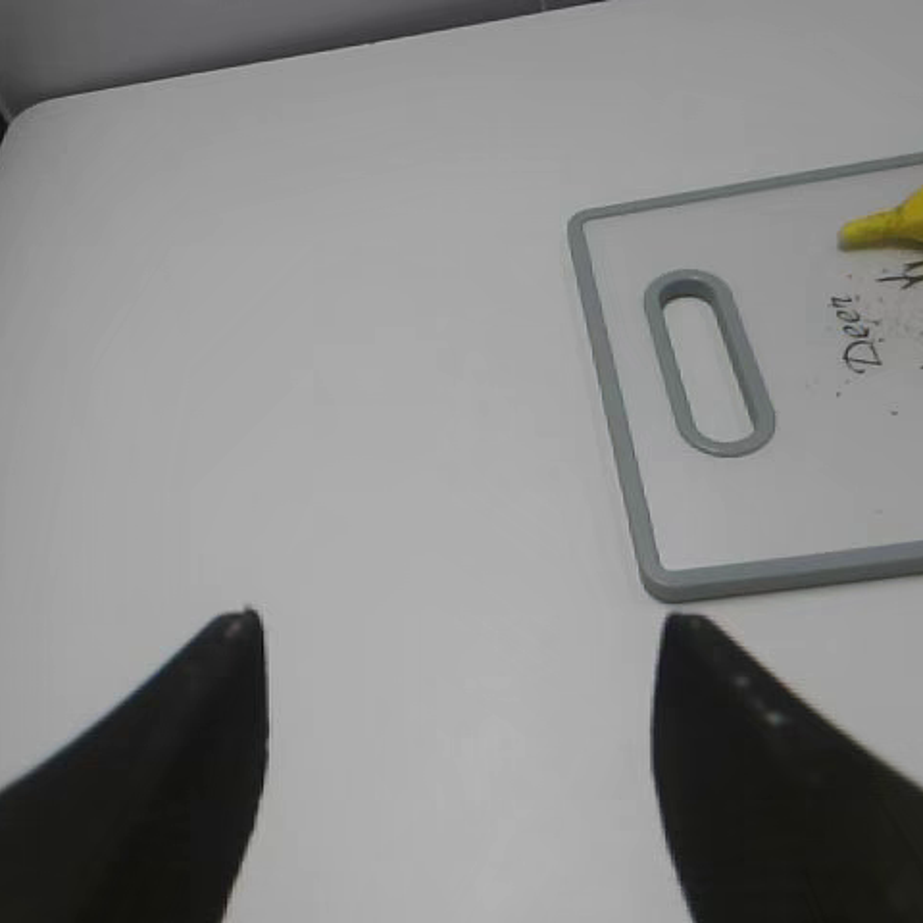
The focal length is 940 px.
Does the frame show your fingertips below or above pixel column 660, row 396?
below
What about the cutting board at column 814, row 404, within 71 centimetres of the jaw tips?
yes
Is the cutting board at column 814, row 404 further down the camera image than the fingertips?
no
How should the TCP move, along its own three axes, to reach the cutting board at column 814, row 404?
right by 15.4 centimetres, then down by 5.7 centimetres, then forward by 28.1 centimetres
